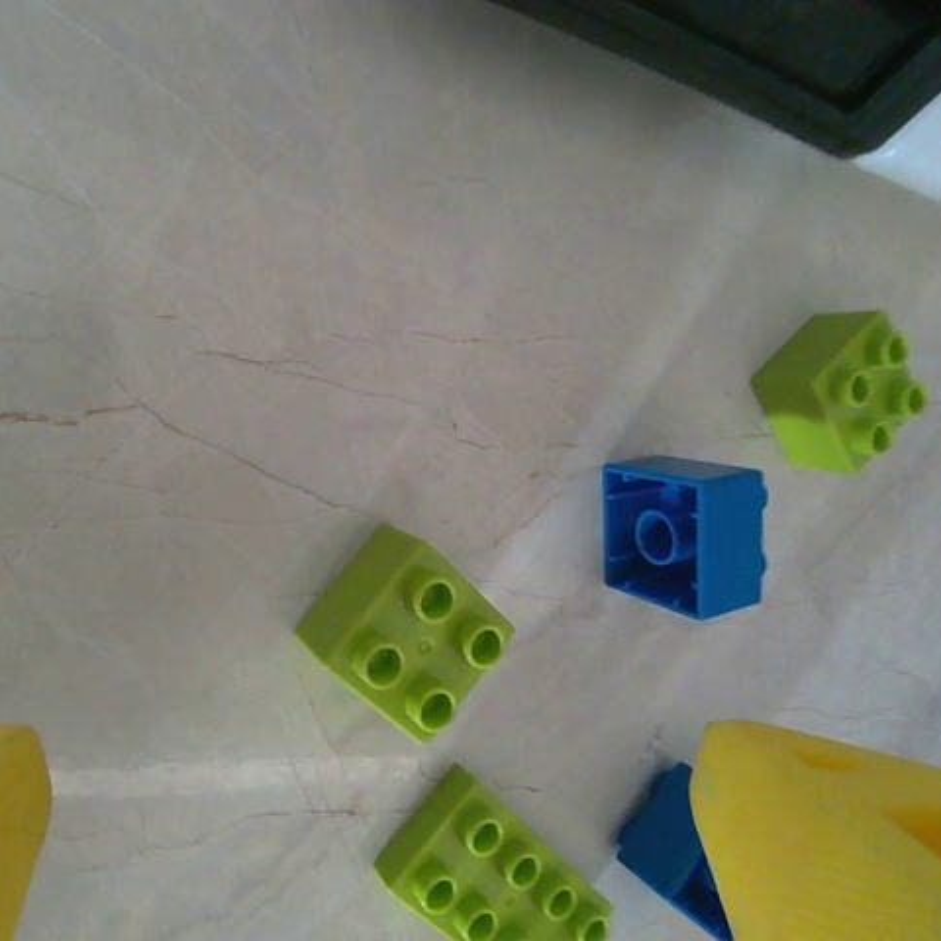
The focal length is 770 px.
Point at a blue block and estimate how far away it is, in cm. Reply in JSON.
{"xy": [681, 518], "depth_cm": 17.4}
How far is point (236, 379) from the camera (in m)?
0.152
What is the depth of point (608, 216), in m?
0.182
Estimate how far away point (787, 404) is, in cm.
20.2
